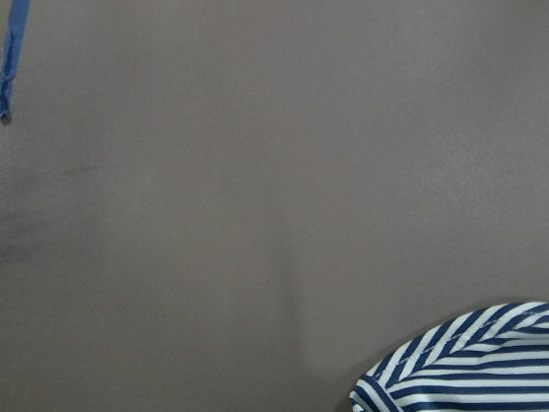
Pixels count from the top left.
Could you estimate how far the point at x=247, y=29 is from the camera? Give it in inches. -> 10.0 in
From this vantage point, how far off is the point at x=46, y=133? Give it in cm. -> 23.0 cm
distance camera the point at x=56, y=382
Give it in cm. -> 19.0 cm
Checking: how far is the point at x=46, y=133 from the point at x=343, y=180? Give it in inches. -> 5.9 in
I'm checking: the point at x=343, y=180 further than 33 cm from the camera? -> nope
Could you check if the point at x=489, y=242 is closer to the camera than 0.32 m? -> yep
